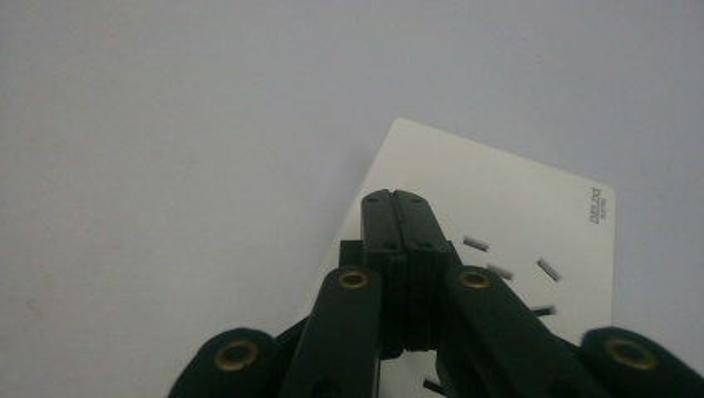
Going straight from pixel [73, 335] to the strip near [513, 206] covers 0.159m.
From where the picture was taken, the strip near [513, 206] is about 0.129m away.
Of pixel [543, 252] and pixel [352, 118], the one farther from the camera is pixel [352, 118].
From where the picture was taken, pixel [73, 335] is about 0.122m away.
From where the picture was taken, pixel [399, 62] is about 0.202m away.
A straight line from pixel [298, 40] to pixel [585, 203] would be 0.166m long.
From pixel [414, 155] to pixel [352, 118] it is 0.050m.
